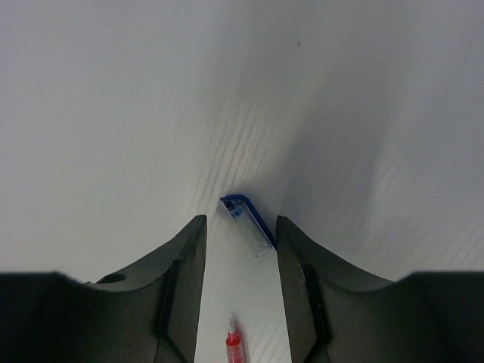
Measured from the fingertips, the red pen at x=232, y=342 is 8 centimetres away.
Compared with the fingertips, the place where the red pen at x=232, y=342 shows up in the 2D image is lower.
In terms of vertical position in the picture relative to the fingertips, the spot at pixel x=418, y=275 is further down.
